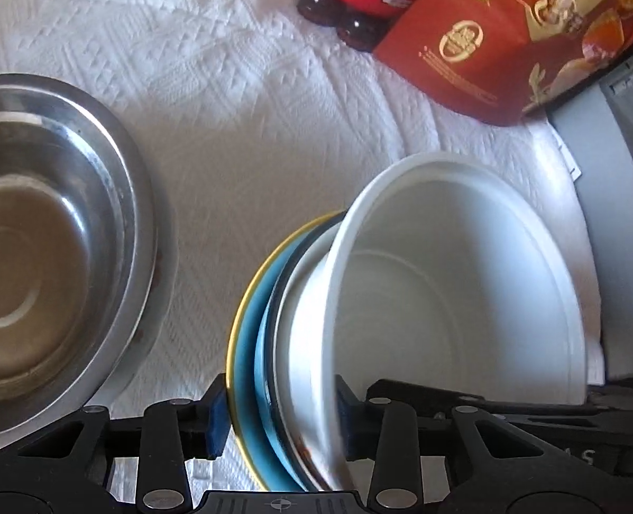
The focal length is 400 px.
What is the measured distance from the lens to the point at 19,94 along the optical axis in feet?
0.441

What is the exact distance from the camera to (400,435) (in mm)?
81

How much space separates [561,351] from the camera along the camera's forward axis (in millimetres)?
150

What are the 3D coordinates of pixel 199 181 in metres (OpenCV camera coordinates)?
(-0.068, -0.045, 0.223)

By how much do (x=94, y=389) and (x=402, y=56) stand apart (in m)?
0.348

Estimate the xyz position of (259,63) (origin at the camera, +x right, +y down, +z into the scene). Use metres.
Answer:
(-0.039, -0.146, 0.272)

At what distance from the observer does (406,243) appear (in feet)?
0.544

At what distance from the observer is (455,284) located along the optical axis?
17.8cm

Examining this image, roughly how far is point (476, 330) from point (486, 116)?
278mm

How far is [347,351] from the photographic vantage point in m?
0.163

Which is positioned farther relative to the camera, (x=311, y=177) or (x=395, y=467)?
(x=311, y=177)

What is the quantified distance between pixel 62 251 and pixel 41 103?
76 mm

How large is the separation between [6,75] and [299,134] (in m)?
0.189

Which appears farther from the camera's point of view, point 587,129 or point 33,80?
point 587,129

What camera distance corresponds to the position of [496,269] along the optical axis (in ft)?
0.543

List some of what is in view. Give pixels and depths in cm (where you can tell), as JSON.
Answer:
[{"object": "yellow-rimmed plate", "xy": [244, 342]}, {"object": "white tablecloth", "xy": [226, 99], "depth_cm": 25.0}]

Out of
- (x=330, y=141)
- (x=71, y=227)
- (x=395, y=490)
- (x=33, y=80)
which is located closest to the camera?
(x=395, y=490)

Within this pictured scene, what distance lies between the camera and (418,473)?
6.6cm
